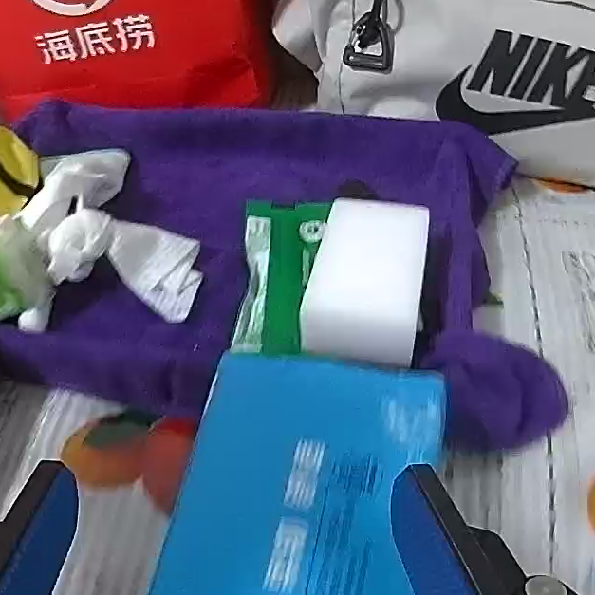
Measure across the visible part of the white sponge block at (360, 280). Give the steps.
Actual size ≈ 4.9 cm
Opposite edges: (311, 274), (421, 288)
Apparent size = √((421 − 311)² + (288 − 274)²) = 111 px
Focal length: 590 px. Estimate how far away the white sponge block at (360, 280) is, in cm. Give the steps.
Depth = focal length × actual size / apparent size = 590 × 4.9 / 111 = 26.0 cm
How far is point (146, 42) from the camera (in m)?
0.384
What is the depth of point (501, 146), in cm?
33.5
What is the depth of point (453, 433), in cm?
23.4
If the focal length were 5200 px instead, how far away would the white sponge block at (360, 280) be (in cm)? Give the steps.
Depth = focal length × actual size / apparent size = 5200 × 4.9 / 111 = 229.5 cm
